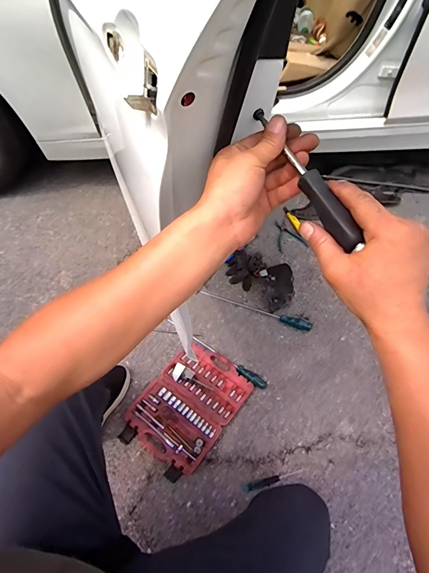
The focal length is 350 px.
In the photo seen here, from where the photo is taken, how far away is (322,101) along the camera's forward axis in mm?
1401

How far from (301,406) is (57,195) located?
1455 millimetres

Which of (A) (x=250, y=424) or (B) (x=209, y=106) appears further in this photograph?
(A) (x=250, y=424)

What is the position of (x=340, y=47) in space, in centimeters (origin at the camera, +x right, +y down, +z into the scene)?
(49.9, -94.4, 137.6)

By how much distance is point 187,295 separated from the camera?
14.12 inches

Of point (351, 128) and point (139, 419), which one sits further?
point (351, 128)

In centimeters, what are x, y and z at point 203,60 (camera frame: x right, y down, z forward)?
(-0.9, -19.4, 29.9)

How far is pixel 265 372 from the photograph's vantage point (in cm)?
109.9

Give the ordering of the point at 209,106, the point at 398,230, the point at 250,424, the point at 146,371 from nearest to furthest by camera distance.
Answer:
the point at 398,230
the point at 209,106
the point at 250,424
the point at 146,371

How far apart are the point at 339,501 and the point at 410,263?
88.0 centimetres

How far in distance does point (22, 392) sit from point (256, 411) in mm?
816

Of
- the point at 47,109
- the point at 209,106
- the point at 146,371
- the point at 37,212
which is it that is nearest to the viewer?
the point at 209,106

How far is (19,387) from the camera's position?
12.57 inches

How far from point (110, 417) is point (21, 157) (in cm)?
122.9

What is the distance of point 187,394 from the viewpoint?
1036mm

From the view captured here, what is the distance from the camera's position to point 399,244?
10.89 inches

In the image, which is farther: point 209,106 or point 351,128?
point 351,128

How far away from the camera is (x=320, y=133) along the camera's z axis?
4.947 ft

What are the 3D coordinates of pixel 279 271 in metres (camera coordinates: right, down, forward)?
(0.244, -0.057, 1.301)

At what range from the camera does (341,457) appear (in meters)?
0.968

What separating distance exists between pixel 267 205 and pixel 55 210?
1497mm

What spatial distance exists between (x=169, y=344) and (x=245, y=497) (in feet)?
1.647

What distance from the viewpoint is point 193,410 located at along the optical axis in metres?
1.013
